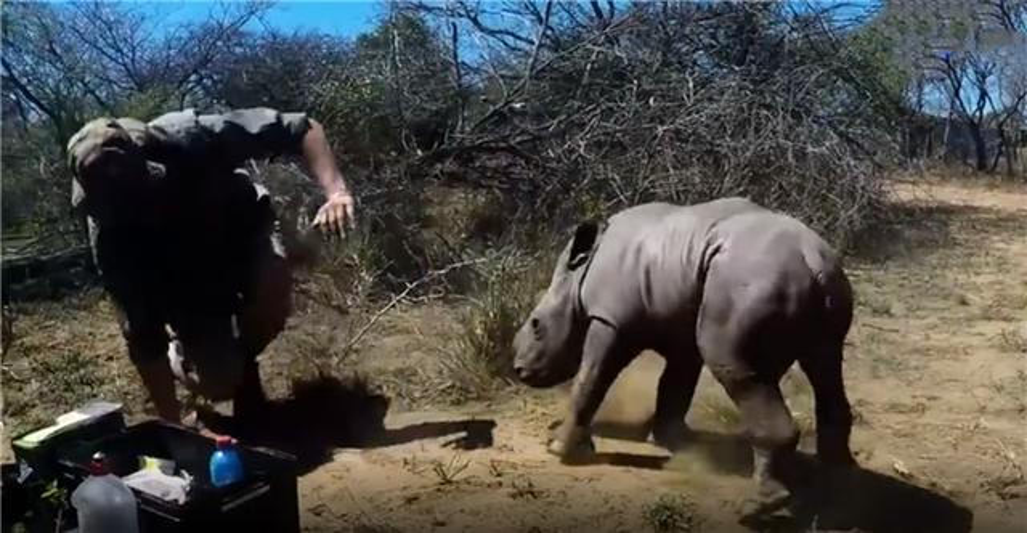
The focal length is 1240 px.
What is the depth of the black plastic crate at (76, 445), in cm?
370.5
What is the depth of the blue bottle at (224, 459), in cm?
352.1
